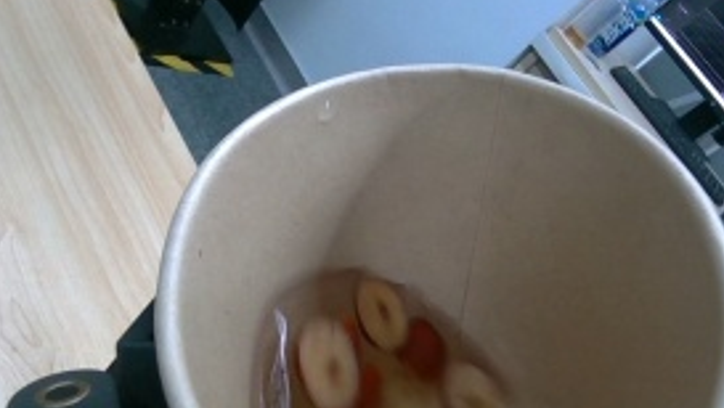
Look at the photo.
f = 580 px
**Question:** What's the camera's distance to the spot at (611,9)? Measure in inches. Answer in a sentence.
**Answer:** The spot at (611,9) sits 52.5 in from the camera.

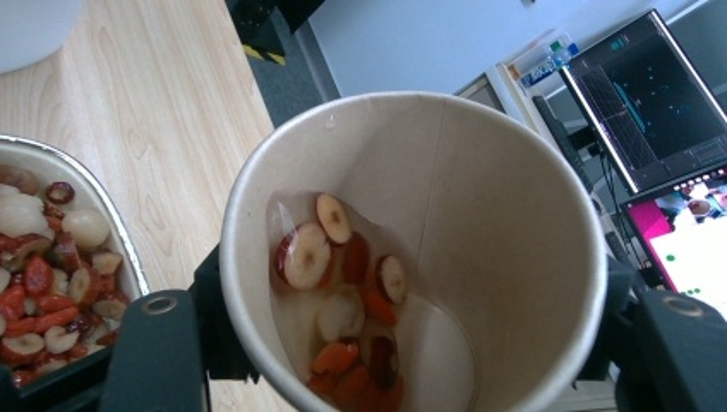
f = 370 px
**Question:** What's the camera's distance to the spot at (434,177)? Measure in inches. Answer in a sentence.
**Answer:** The spot at (434,177) sits 4.4 in from the camera.

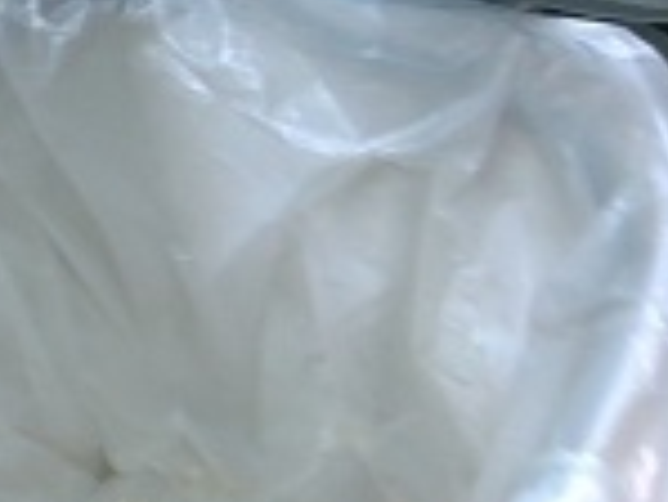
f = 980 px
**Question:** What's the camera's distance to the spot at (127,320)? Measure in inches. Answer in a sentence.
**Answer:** The spot at (127,320) sits 12.6 in from the camera.

